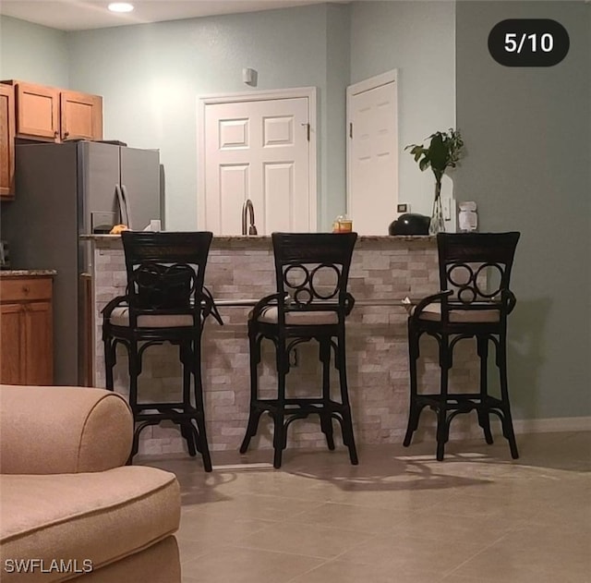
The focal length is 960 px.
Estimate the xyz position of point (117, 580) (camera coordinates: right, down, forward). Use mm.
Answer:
(-374, 608, 2023)

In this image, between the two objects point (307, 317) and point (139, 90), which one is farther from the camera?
point (139, 90)

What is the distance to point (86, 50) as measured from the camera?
24.0 ft

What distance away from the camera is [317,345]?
16.4 ft

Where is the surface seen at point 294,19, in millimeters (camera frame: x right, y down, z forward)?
(-10, -1887, 6691)

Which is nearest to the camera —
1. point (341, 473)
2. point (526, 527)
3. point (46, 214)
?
point (526, 527)

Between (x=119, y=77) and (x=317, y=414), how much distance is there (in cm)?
361

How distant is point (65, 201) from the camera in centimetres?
636

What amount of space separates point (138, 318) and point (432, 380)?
5.65 feet

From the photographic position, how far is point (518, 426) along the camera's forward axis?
215 inches

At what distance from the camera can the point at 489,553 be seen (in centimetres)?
320

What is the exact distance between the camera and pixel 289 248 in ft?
14.4

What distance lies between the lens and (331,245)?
4.41 m

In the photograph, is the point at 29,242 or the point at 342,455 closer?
the point at 342,455

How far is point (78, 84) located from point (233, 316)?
330 cm

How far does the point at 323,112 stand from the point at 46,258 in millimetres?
2128

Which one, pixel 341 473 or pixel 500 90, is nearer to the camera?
pixel 341 473

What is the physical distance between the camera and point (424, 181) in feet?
18.7

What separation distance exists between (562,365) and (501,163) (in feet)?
4.01

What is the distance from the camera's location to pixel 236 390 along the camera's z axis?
4906mm

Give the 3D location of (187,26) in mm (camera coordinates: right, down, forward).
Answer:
(-781, -1925, 6992)

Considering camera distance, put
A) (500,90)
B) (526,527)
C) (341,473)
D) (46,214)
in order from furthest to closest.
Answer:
(46,214)
(500,90)
(341,473)
(526,527)

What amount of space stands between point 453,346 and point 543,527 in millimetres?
1590
